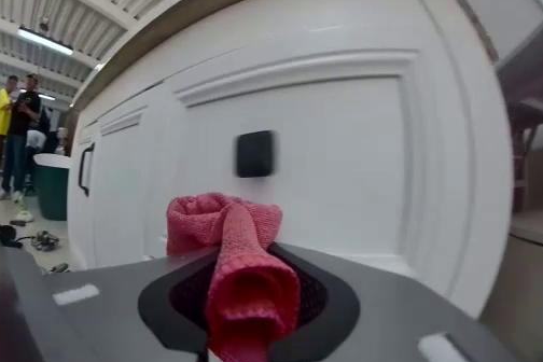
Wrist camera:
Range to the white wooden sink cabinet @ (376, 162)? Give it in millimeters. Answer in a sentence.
The white wooden sink cabinet @ (376, 162) lies at roughly 95 mm from the camera.
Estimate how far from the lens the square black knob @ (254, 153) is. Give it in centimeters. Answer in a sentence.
The square black knob @ (254, 153) lies at roughly 11.7 cm from the camera.
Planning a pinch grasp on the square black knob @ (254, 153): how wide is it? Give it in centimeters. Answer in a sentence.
The breadth of the square black knob @ (254, 153) is about 3.0 cm.
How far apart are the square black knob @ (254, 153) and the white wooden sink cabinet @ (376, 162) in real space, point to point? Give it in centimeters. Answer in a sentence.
As the crow flies, the square black knob @ (254, 153) to the white wooden sink cabinet @ (376, 162) is 8.5 cm.
